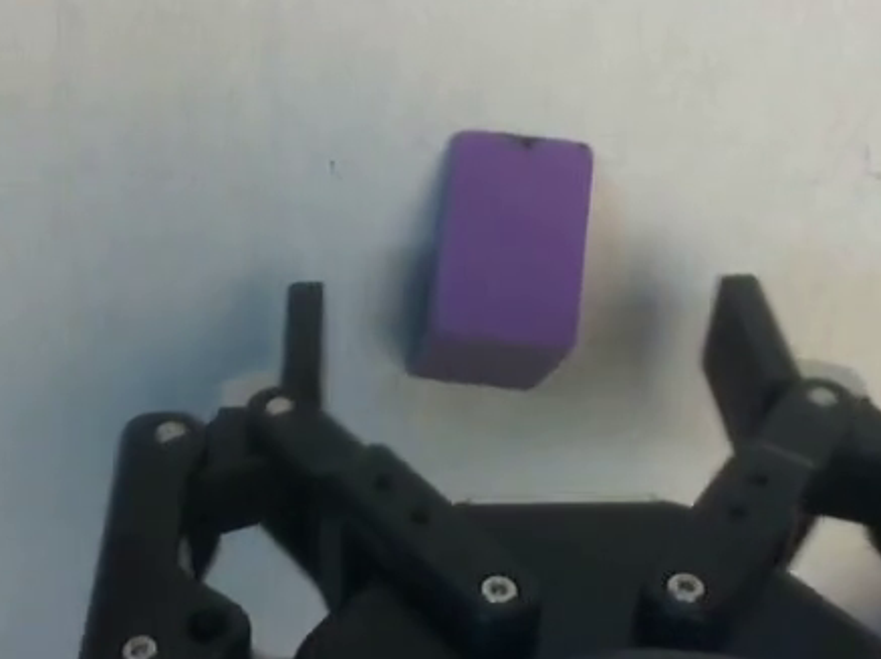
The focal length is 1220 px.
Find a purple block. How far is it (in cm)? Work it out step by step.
Pixel: (515, 212)
Edge pixels: (490, 384), (520, 138)
Apparent size = √((520 - 490)² + (384 - 138)²) = 248 px
Real size ≈ 5.4 cm
Depth = focal length × real size / apparent size = 1220 × 5.4 / 248 = 26.6 cm
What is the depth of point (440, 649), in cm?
13.8
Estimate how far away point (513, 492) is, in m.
0.30
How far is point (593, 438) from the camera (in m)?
0.29
